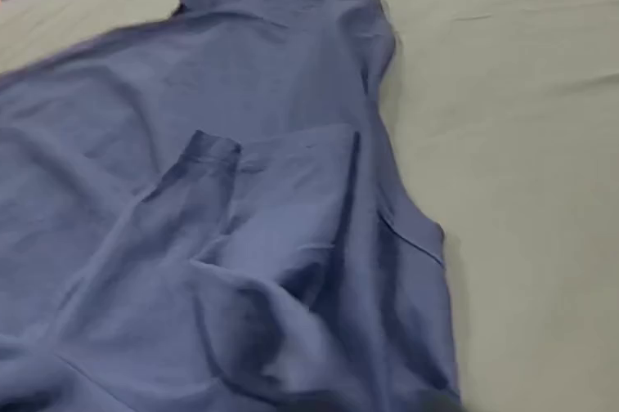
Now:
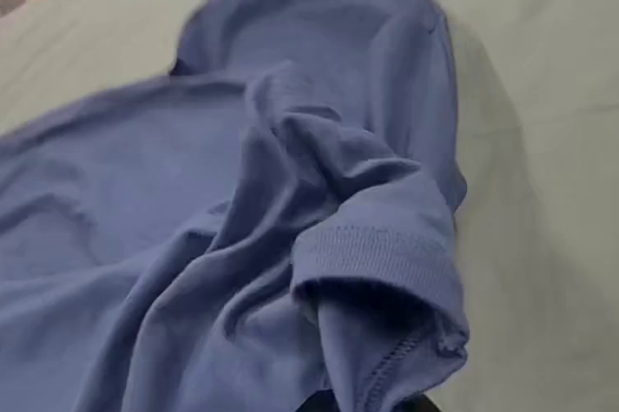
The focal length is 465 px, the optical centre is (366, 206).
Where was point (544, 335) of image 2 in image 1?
[426, 110]
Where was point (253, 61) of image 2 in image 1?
[235, 7]
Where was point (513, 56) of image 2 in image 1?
[409, 2]
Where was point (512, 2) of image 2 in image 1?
out of view
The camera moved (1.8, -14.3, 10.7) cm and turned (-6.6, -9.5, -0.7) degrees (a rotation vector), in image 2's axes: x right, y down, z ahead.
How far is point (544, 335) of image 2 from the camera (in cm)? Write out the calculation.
Same point in image 1: (426, 110)
Lens distortion: too large to triangulate
Depth ≈ 16.6 cm
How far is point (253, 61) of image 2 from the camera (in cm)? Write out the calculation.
Same point in image 1: (235, 7)
Lens distortion: too large to triangulate
Depth ≈ 29.3 cm
